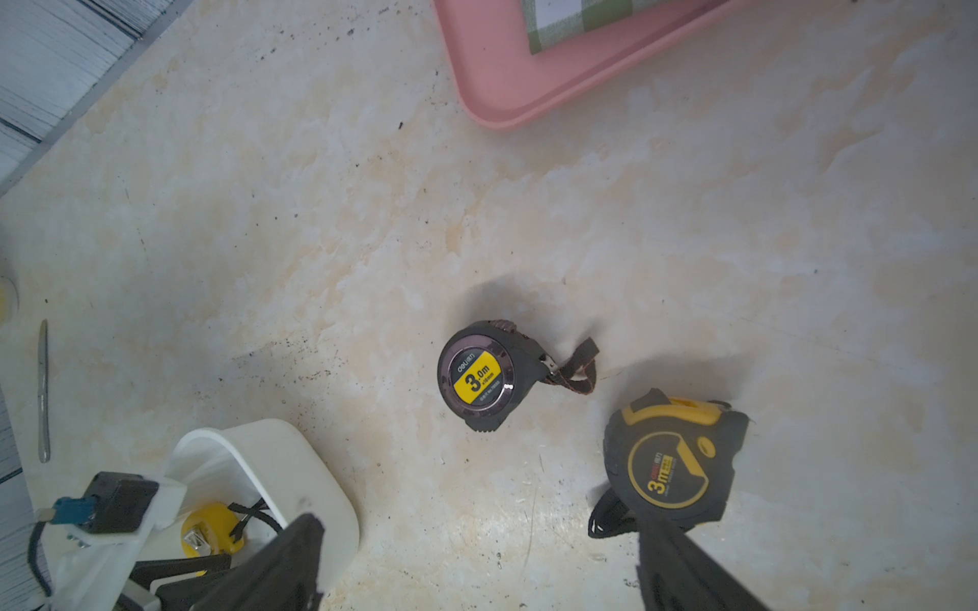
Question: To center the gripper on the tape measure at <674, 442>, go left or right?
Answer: The answer is right.

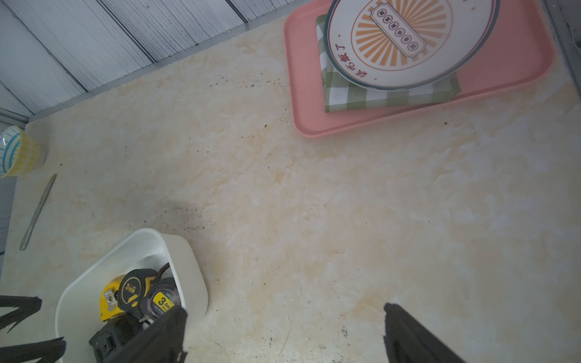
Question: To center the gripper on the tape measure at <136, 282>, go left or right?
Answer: The answer is left.

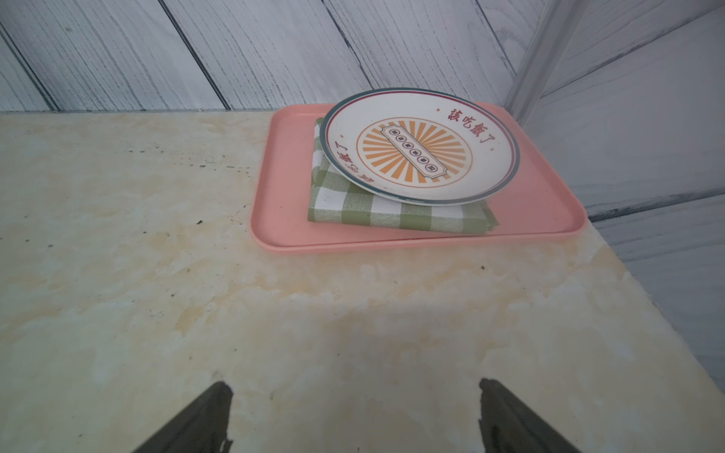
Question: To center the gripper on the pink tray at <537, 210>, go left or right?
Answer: The answer is right.

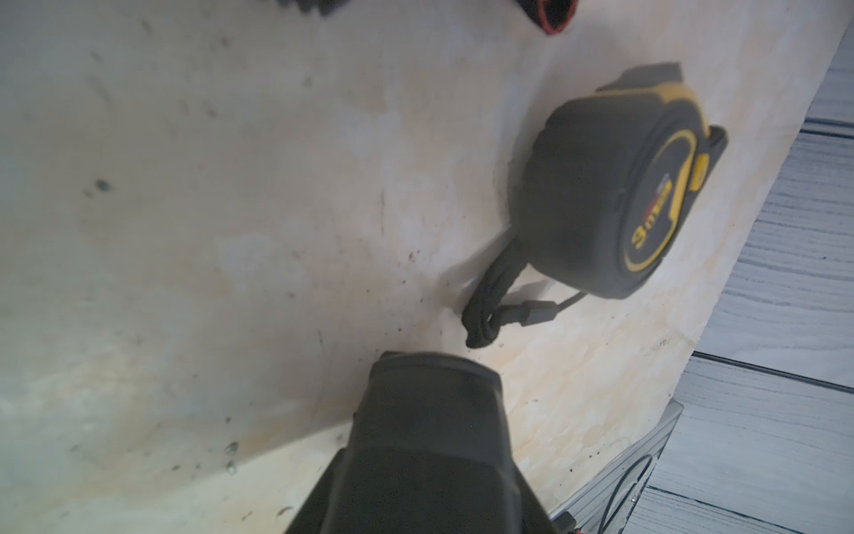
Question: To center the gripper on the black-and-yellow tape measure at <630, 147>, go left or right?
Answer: The answer is right.

